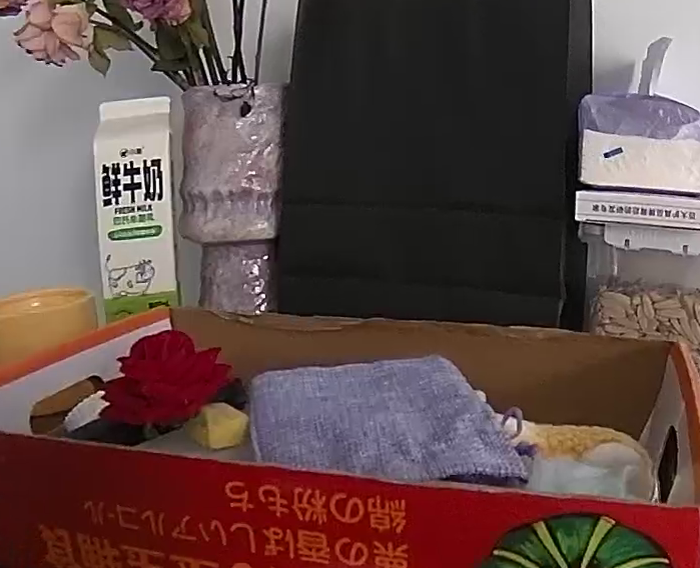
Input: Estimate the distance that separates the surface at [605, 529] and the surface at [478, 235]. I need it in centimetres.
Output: roughly 41.7cm
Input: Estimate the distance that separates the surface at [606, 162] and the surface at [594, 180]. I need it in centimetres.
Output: roughly 1.6cm
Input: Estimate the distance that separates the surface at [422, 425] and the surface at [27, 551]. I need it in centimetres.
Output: roughly 17.0cm
